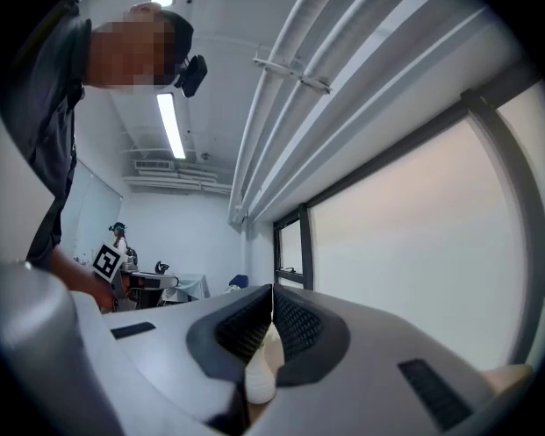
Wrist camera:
Straight-line distance, the point at <276, 218> to the point at <225, 160>?
A) 0.44 m B) 1.71 m C) 0.87 m D) 3.35 m
Answer:
B)
Give me the difference in range between the point at <236, 245> and the point at <276, 218>, the first being farther.
A) 2.00 m B) 0.69 m C) 1.17 m D) 3.40 m
Answer:
B)
Judging by depth only, is the point at <347, 171> nearer to the viewer than the point at <173, 173>?
A) Yes B) No
Answer:
A)
Which one's further back, the point at <225, 160> or the point at <301, 202>?
A) the point at <225, 160> B) the point at <301, 202>
Answer:
A)
Between the point at <268, 274> and the point at <236, 245>, how far is it?
A) 1.10 m B) 1.58 m
Answer:
A)
how far between the point at <301, 202> and the point at <173, 173>
A) 4.17 m B) 2.60 m
Answer:
B)
Camera-to-point at <268, 274> range?
A) 2.05 m B) 1.18 m C) 0.68 m
Answer:
A)
